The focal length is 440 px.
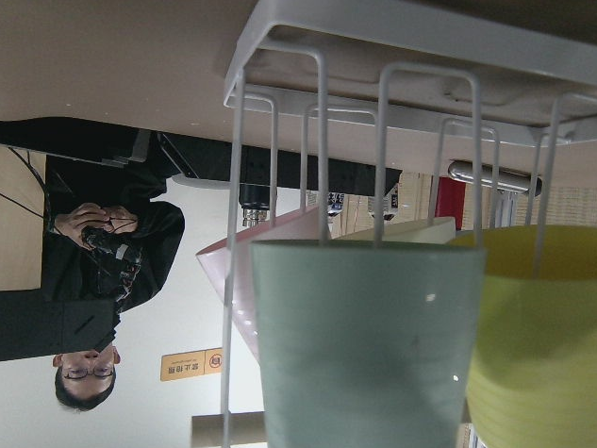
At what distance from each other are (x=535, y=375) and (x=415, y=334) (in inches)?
2.55

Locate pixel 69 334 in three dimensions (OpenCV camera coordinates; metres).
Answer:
(-0.513, 0.247, 0.980)

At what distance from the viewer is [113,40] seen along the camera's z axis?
0.198 metres

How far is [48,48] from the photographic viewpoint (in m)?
0.216

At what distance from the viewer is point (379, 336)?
0.112m

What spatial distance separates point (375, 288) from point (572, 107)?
22.2 centimetres

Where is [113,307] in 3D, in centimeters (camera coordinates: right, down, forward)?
(-44.0, 20.0, 104.3)

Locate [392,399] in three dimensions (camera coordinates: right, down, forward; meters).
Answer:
(0.025, 0.046, 0.114)

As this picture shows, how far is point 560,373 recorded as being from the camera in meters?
0.143

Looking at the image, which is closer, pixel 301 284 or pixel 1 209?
pixel 301 284

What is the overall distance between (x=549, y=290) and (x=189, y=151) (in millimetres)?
428

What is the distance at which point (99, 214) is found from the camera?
1245 mm

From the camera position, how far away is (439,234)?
23.5cm

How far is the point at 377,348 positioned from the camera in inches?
4.42

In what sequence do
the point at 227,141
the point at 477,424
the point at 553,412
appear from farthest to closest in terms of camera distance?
the point at 227,141, the point at 477,424, the point at 553,412

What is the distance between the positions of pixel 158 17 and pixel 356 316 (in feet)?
0.448

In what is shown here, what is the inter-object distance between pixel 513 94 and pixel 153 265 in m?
1.415

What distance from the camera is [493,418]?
6.53 inches

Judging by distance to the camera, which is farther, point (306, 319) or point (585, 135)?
point (585, 135)

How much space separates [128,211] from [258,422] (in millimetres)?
1306

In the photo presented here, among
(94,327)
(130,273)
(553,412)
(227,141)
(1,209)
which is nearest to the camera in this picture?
(553,412)

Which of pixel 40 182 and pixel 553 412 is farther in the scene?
pixel 40 182

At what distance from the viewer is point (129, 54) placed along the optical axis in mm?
216
